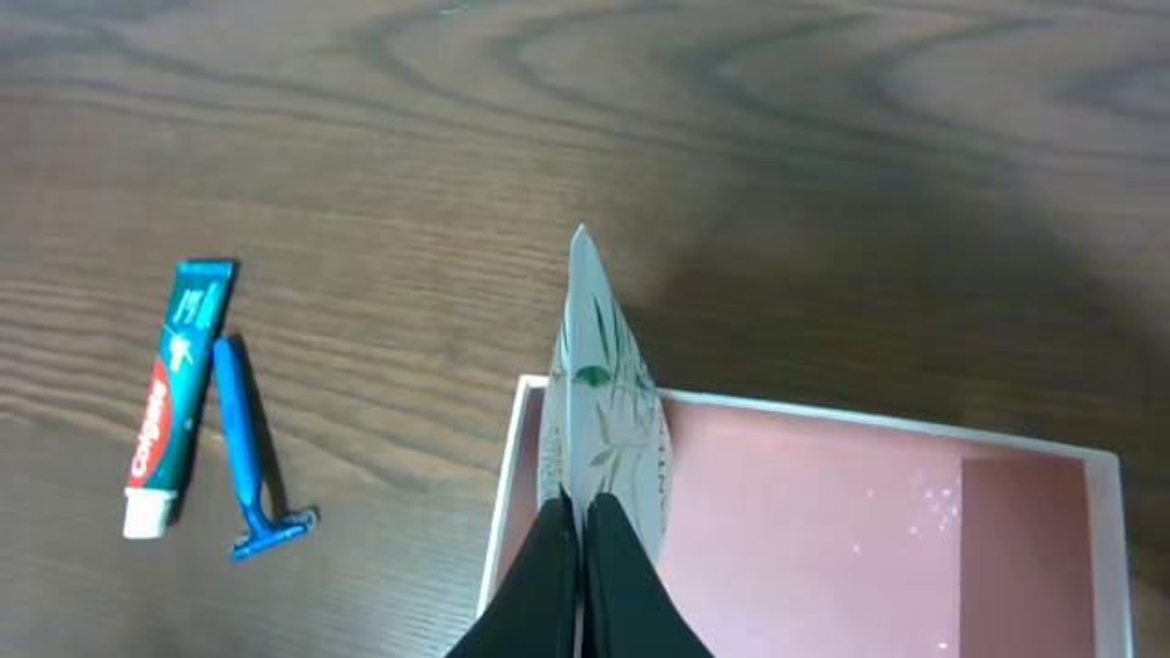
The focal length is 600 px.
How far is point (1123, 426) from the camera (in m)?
0.264
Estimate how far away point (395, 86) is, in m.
0.348
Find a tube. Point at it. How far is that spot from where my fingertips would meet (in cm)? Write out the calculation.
Where the fingertips would meet: at (578, 544), depth ≈ 9.5 cm
Tube: at (205, 276), depth ≈ 32.5 cm
Ahead = object depth - fingertip depth = 32.5 - 9.5 = 23.0 cm
Right of the fingertips ≈ -20.6 cm
Down from the fingertips ≈ -6.2 cm
Distance = sqrt(ahead^2 + right^2 + down^2) = sqrt(23.0^2 + (-20.6)^2 + (-6.2)^2) = 31.5 cm
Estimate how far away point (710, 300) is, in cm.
29.9
